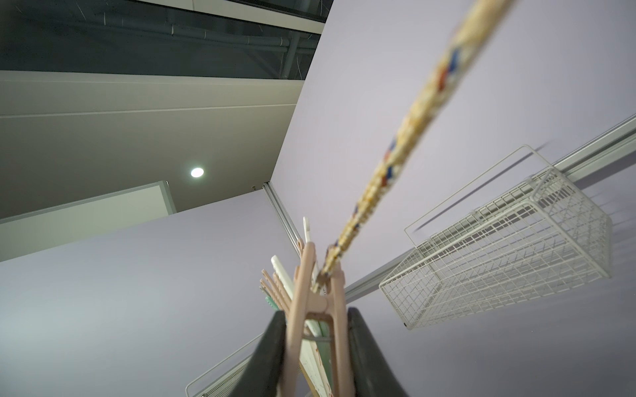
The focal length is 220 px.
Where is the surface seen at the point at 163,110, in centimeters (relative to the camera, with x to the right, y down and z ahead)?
(-100.2, -51.3, 147.8)

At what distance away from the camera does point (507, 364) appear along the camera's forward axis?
1.392 ft

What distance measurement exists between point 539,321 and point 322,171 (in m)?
0.56

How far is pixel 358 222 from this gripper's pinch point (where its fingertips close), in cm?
4.9

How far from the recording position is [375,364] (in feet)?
0.21

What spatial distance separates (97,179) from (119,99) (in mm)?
659

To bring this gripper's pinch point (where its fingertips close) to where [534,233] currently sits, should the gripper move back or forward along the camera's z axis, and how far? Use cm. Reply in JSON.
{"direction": "forward", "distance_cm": 25.1}

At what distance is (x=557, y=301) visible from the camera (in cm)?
35.1

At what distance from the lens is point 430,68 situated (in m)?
0.41

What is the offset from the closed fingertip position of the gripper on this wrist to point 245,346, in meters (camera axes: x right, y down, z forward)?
(-0.213, 0.389, 0.590)

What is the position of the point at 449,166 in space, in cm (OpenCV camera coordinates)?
(25.6, -4.9, 42.2)

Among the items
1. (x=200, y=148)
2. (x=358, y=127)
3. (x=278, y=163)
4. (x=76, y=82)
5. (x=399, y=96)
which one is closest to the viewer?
(x=399, y=96)

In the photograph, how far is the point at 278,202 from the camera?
987 millimetres

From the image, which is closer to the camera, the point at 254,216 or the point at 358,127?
the point at 358,127

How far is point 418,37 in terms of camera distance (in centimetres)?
41.0

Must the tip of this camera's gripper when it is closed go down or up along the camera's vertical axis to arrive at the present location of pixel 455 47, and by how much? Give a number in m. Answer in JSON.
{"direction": "up", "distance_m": 0.077}

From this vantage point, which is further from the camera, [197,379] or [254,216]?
[254,216]

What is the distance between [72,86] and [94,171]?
0.61 metres

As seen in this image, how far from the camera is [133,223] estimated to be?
0.88 metres

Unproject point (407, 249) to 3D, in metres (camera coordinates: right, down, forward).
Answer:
(0.225, 0.125, 0.536)

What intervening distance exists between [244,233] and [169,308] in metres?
0.32

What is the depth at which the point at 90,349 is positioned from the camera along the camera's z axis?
1.840 ft

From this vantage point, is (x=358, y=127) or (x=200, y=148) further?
(x=200, y=148)

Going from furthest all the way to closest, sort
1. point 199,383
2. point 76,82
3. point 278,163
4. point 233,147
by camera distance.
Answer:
point 233,147, point 76,82, point 278,163, point 199,383

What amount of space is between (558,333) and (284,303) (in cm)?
47.6

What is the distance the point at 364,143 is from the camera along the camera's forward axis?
0.56 metres

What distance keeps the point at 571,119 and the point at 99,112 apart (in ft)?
6.23
